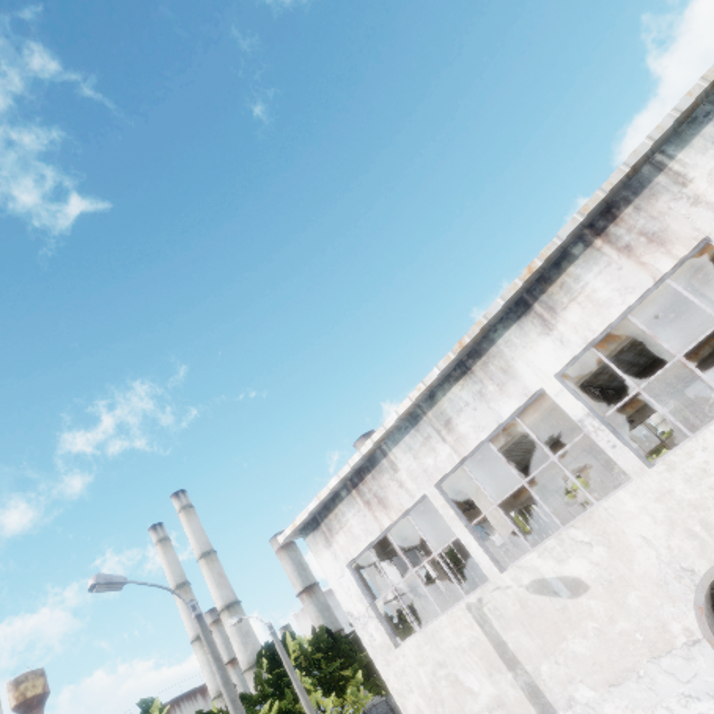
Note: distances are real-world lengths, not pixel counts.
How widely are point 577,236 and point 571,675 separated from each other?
9.60 metres

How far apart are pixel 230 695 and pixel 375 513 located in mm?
5991

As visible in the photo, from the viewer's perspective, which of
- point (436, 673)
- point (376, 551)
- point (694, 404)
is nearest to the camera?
point (436, 673)

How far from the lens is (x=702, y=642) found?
984cm

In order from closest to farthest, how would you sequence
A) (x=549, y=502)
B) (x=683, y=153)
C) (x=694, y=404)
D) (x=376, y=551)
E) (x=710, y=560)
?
(x=710, y=560), (x=683, y=153), (x=376, y=551), (x=694, y=404), (x=549, y=502)

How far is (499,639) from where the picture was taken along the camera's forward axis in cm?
1206

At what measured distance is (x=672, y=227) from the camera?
10.8 metres

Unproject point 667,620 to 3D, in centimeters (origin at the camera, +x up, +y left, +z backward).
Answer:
(-520, -601, -1018)

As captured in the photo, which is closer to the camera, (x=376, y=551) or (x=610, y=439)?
(x=610, y=439)

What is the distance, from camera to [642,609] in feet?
34.2

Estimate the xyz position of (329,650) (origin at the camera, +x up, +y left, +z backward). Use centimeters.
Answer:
(-1836, 175, -2996)

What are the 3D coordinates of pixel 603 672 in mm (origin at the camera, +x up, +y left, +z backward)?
(-6686, -5128, -10724)

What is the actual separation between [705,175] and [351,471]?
10439 millimetres

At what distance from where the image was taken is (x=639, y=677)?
1035 cm

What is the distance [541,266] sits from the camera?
12.0m

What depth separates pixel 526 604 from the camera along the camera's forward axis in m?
11.8

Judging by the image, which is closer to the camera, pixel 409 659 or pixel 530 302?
pixel 530 302

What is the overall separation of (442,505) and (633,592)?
4.38 meters

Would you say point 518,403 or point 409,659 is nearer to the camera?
point 518,403

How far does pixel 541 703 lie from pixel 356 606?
535cm

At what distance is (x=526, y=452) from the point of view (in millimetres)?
27591

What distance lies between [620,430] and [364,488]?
18.5 meters

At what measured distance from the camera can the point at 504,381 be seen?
12.6m
